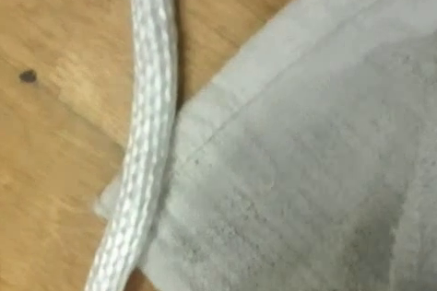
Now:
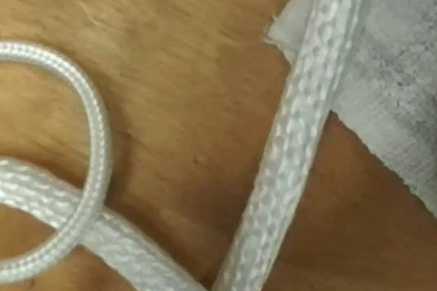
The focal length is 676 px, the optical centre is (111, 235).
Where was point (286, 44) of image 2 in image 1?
[107, 216]
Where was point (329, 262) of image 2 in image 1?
out of view
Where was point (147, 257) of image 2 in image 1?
out of view
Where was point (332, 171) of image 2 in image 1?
out of view
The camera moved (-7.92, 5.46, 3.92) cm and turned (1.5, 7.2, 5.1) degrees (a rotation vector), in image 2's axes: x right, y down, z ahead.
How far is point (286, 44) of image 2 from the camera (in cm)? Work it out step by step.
Match in image 1: (107, 216)
Lens distortion: small
Without the rotation = (107, 216) rotated by (-1.5, -7.2, -5.1) degrees = (21, 238)
Disparity in x = 21 - 286 = -265 px
Pixels from centre = 21 - 111 = -90 px
Depth = (focal length * move right - pixels from centre * move ahead) / disparity = (676 * (-7.92) - (-90) * 3.92) / (-265) = (-5353.92 - (-352.8)) / (-265) = -5001.12 / (-265) = 18.9 cm
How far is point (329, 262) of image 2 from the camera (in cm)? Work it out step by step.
Match in image 1: out of view, so can't triangulate
Depth by eye ≈ 20.1 cm
